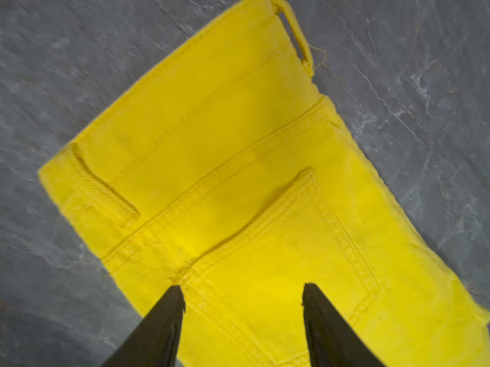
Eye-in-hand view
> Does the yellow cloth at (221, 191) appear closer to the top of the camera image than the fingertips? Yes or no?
yes
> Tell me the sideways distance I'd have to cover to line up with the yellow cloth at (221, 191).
left 0.4 in
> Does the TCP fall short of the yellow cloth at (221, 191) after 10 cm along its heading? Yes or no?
no
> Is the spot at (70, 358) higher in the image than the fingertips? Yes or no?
no
